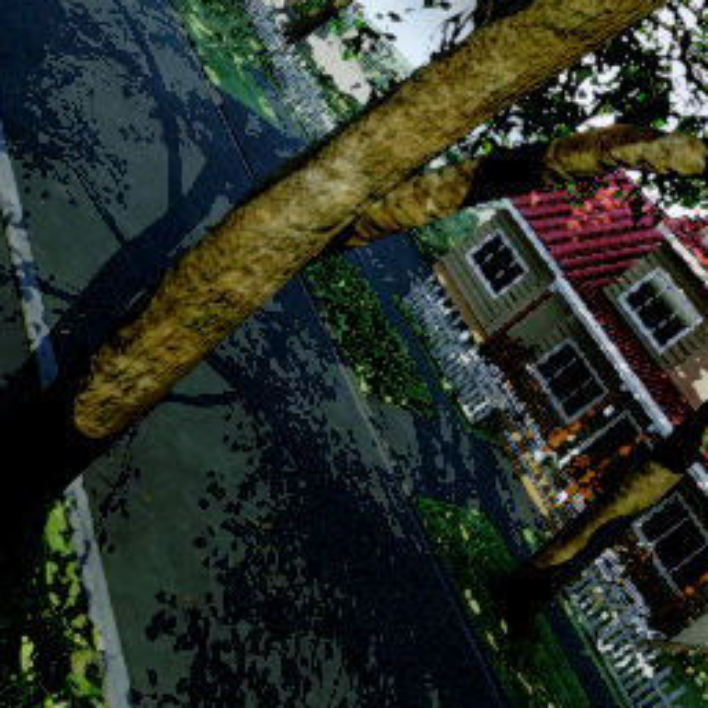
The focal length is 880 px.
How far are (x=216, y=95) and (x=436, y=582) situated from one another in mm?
13222

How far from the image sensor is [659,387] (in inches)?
794

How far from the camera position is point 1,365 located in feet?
30.4

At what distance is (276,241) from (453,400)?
15.2 meters

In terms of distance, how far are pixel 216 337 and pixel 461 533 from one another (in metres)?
10.6

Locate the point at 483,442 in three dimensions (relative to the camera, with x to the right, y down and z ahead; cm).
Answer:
(300, 190, 1990)

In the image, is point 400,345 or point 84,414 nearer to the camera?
point 84,414

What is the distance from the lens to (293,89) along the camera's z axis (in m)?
27.1

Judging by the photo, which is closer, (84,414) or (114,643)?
(84,414)

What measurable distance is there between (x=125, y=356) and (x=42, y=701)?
3031 millimetres

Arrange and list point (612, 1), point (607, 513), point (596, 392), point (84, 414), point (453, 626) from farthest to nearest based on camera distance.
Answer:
point (596, 392)
point (607, 513)
point (453, 626)
point (84, 414)
point (612, 1)

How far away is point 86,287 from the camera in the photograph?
1139cm

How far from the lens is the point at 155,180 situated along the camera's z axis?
1521 cm

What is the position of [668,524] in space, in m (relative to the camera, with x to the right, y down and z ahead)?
(7.41, 3.95, 20.27)

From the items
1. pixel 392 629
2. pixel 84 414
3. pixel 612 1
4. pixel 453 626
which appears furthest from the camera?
pixel 453 626

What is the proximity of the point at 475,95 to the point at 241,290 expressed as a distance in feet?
5.94

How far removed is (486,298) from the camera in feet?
85.7

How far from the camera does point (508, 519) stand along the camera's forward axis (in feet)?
58.7

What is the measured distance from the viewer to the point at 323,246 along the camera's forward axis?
5.35 m

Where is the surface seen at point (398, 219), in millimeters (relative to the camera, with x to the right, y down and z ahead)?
(293, -845, 5384)

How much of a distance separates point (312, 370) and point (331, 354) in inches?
53.1

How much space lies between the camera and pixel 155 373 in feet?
18.9

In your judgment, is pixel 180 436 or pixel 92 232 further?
pixel 92 232
